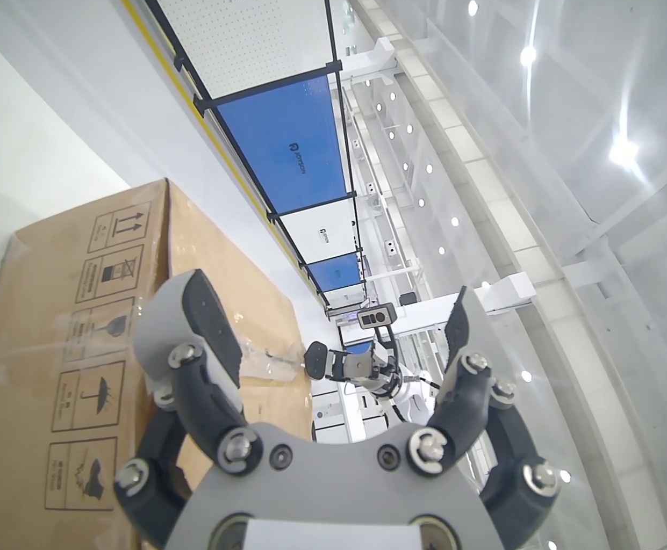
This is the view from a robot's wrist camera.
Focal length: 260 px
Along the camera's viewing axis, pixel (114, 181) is 0.34 m out.
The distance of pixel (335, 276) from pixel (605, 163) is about 4.55 m.
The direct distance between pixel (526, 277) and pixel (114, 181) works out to 5.80 m.
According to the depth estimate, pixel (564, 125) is 3.81 m from the camera.
